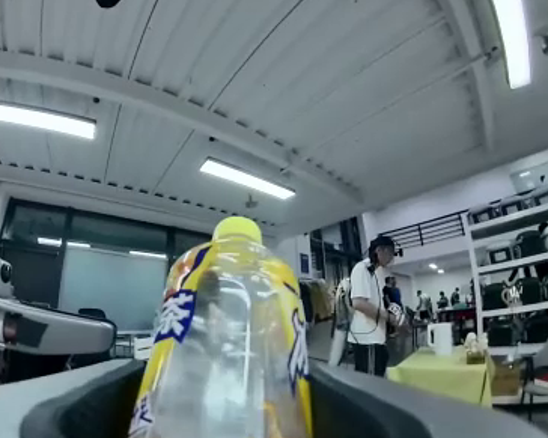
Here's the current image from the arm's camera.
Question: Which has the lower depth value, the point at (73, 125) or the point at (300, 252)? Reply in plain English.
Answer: That would be the point at (73, 125).

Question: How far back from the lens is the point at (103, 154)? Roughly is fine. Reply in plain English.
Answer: About 2.2 m from the camera.

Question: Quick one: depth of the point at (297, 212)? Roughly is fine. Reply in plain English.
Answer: It's about 4.4 m away.

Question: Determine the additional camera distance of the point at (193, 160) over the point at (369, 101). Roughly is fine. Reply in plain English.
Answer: Just about 0.6 m.

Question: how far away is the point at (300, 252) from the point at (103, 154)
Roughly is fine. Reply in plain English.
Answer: I'd say 4.5 m.

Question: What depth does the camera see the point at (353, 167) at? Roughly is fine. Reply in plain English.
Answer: The point at (353, 167) sits about 3.1 m away.

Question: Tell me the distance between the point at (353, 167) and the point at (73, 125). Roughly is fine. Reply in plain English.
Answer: Estimated: 3.1 m.

